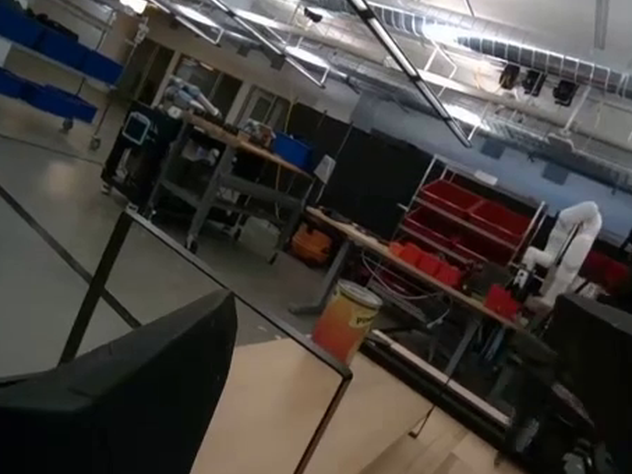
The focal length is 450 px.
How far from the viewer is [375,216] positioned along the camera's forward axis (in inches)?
161.86

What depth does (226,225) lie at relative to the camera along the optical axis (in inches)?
184.00

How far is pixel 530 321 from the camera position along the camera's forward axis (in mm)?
2541

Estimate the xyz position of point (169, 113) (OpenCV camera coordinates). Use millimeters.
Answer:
(-1226, -1045, 3961)

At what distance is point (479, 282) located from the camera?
3117mm

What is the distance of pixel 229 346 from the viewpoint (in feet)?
0.344

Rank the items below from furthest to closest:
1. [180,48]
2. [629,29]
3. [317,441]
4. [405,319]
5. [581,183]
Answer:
[180,48]
[581,183]
[405,319]
[629,29]
[317,441]

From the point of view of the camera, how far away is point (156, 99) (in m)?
4.559

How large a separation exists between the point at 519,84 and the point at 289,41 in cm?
230.0

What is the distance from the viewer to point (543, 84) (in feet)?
12.289

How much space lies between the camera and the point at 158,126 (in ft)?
13.060

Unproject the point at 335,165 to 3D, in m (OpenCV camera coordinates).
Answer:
(0.196, -0.689, 4.346)

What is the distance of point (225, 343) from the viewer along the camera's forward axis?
4.00 inches

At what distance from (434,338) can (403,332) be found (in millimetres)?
243

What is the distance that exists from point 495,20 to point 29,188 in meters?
3.622

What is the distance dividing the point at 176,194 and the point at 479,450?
142.29 inches

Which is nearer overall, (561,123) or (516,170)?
(561,123)

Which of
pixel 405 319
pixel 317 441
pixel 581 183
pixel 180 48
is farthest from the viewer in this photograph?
pixel 180 48

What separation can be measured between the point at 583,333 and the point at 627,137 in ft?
14.487

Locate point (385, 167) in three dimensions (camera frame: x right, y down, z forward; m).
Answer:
(0.647, -0.635, 4.123)

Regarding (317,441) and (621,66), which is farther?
(621,66)

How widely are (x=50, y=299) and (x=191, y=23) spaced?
3.351 m
